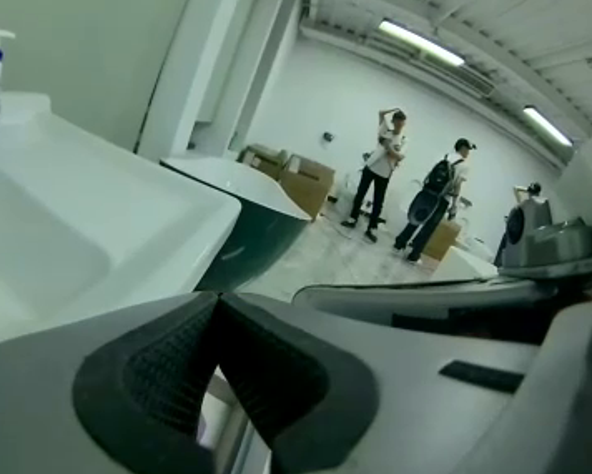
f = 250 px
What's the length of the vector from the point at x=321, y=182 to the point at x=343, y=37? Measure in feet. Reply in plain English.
Around 8.0 feet, point to point.

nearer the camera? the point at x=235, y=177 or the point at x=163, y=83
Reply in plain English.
The point at x=163, y=83, by the look of it.

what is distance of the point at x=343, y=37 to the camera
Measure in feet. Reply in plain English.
Estimated at 10.4 feet.

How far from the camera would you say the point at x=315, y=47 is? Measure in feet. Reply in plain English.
The camera is 10.9 feet from the point at x=315, y=47.

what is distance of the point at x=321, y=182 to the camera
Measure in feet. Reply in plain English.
Estimated at 9.4 feet.

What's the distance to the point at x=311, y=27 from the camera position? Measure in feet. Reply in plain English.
I'd estimate 10.2 feet.

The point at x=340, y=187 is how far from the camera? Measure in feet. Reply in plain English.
It's 14.0 feet away.

